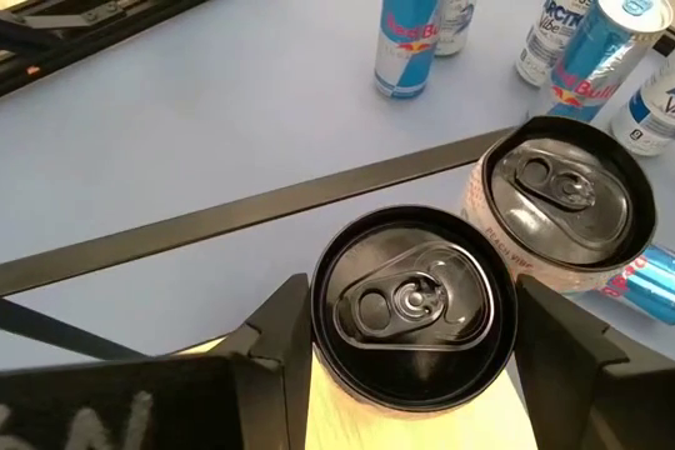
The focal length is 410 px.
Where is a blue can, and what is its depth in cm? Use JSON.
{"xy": [398, 80], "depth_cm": 37.1}
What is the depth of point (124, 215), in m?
0.32
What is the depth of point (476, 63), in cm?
41.7
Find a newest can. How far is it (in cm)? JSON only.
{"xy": [554, 29], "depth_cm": 37.1}
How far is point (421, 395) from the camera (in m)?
0.11
